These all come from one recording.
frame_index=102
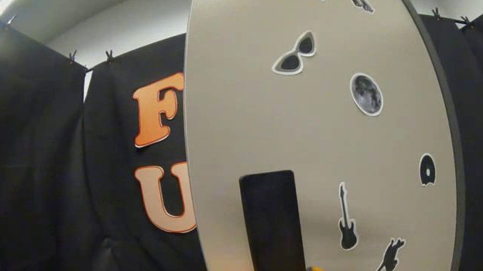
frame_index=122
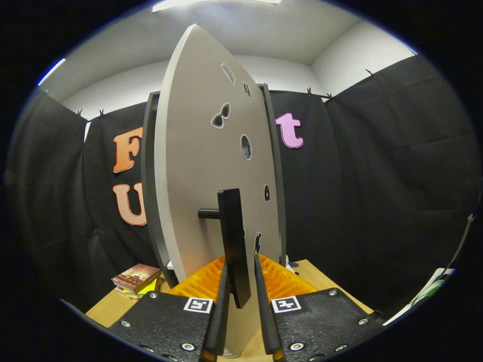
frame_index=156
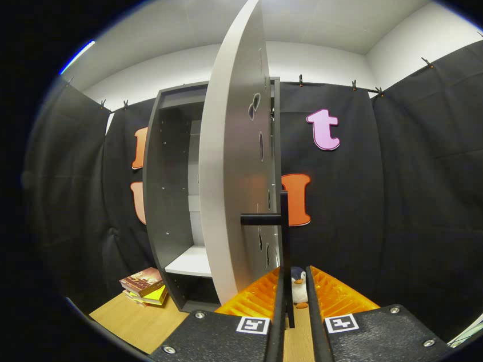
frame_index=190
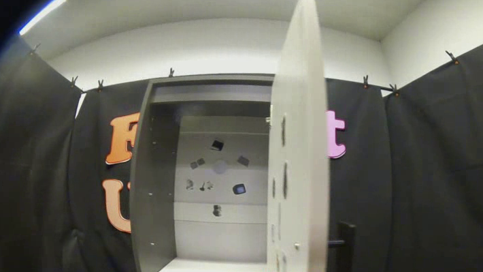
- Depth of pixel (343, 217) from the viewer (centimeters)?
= 103.0
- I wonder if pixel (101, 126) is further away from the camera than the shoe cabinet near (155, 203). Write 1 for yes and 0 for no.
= 1
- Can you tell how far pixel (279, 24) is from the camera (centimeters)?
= 158.0
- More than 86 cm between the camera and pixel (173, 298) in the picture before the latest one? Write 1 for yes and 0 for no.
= 0
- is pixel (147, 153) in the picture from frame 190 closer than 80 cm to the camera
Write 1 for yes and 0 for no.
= 1
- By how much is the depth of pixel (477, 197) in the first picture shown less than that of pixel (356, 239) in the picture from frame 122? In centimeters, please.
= 31.6
